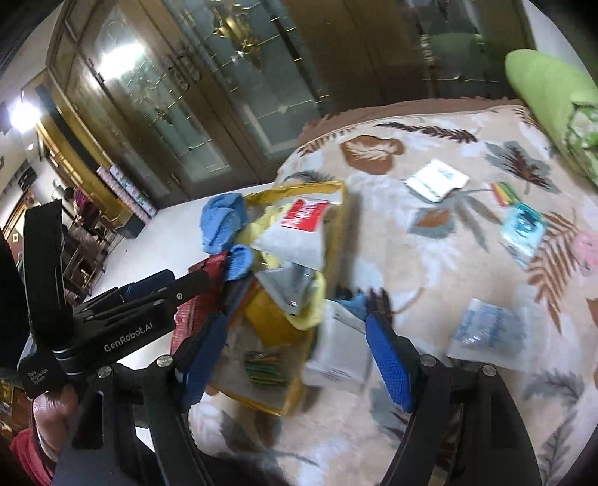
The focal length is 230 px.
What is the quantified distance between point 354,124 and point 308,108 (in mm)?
584

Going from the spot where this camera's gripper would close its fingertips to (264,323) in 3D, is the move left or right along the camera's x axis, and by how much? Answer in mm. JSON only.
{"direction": "left", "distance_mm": 36}

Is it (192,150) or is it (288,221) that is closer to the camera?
(288,221)

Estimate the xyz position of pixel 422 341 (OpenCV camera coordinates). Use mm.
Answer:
(121, 84, 187)

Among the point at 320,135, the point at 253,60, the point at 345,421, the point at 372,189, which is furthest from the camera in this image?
the point at 253,60

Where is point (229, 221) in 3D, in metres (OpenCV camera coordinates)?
(-0.088, -0.042, 0.295)

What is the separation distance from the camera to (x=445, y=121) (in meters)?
0.356

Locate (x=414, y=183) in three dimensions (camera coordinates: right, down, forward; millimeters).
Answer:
(171, -101, 294)

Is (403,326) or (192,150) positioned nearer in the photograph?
(403,326)

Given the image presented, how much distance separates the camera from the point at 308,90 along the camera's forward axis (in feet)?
2.735

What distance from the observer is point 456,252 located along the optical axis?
216 mm

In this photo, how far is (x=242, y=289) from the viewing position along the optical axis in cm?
26.1

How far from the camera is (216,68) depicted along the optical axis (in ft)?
2.672

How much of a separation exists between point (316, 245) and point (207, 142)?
54.48 inches

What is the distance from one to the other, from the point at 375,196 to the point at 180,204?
2.047 meters

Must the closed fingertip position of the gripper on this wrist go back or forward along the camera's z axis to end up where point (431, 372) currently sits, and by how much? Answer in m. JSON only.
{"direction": "back", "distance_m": 0.065}

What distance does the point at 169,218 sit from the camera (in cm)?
186.9

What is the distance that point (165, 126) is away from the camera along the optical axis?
1226mm

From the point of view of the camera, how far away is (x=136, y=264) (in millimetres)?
1675

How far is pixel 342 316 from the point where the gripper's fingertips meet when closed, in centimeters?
6.9

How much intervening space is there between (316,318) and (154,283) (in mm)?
158

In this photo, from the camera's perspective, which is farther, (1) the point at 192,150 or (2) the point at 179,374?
(1) the point at 192,150

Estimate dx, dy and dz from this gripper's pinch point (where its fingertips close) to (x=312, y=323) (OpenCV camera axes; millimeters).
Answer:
(13, 25, 66)

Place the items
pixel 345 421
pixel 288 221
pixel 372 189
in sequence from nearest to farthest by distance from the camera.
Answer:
1. pixel 345 421
2. pixel 288 221
3. pixel 372 189

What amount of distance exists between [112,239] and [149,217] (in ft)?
4.501

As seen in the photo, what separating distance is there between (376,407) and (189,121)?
1.562 m

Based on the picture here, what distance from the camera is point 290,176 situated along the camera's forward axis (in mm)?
452
